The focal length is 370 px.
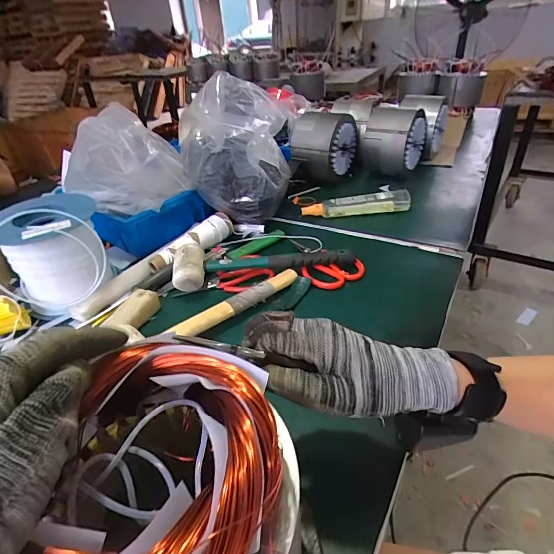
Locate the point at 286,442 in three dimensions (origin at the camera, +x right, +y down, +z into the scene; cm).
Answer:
(0.6, 9.6, 21.3)

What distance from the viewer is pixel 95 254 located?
0.525 m

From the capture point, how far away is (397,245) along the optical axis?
2.114 ft

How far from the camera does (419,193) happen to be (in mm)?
806

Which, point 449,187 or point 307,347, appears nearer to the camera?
point 307,347

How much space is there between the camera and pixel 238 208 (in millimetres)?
678

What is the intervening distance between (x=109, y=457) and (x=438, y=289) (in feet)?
1.629

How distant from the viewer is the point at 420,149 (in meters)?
0.897

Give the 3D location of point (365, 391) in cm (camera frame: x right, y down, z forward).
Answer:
(6.1, 7.9, 25.5)

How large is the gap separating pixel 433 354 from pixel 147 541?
0.231m

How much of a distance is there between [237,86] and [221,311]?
40.9 centimetres

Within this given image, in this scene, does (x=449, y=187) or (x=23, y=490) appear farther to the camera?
(x=449, y=187)

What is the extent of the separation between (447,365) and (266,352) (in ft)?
0.444

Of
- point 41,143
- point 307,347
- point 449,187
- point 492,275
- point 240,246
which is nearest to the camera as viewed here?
point 307,347

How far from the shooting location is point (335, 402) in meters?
0.252

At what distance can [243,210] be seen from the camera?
0.682 m

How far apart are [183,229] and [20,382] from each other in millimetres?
584

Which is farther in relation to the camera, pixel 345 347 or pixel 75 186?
pixel 75 186

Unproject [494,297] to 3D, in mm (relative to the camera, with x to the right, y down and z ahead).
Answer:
(934, 89, 1584)

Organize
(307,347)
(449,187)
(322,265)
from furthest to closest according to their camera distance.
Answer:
1. (449,187)
2. (322,265)
3. (307,347)

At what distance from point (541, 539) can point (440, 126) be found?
3.449ft

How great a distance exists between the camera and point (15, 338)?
528 mm

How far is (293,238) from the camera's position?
671 millimetres
